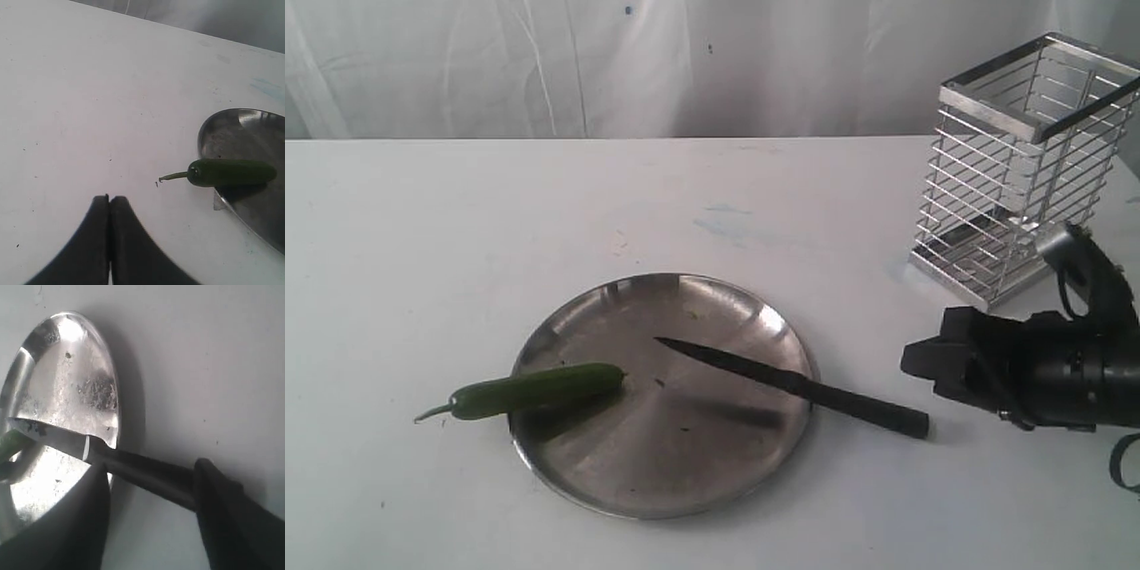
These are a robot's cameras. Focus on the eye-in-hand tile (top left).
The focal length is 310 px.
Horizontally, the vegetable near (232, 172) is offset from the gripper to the right.
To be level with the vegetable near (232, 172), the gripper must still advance 192 mm.
